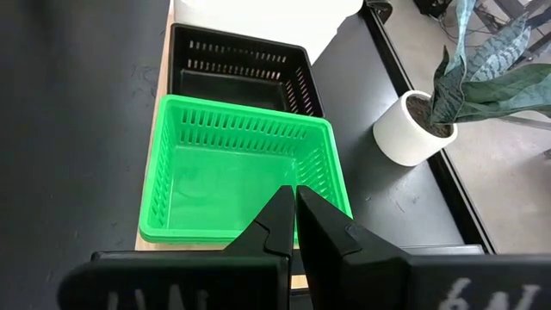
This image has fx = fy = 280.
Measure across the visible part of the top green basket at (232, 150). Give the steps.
Actual span ~ 15.5 cm
Edge pixels: (148, 166), (346, 194)
Apparent span = sqrt((346 - 148)**2 + (194 - 166)**2) = 200 px
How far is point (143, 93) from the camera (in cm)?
35.7
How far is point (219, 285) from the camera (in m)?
0.04
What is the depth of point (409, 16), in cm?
290.0
